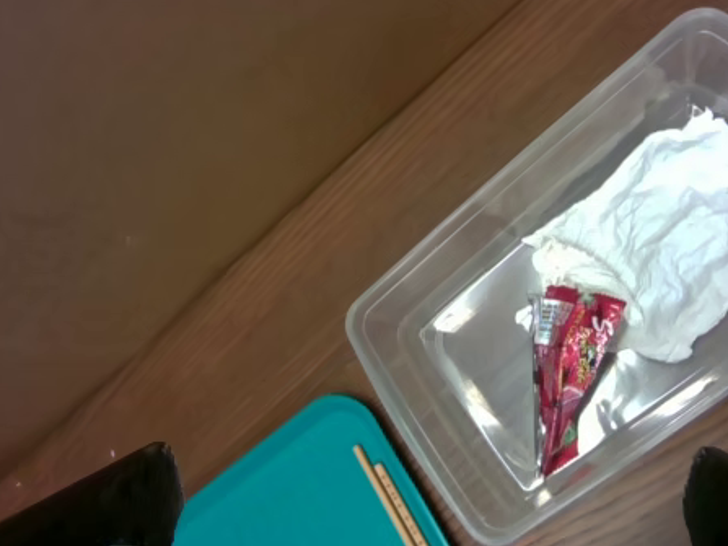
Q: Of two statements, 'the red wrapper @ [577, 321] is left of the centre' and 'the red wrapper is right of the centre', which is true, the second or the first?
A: the second
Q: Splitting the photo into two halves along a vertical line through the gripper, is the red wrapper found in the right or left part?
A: right
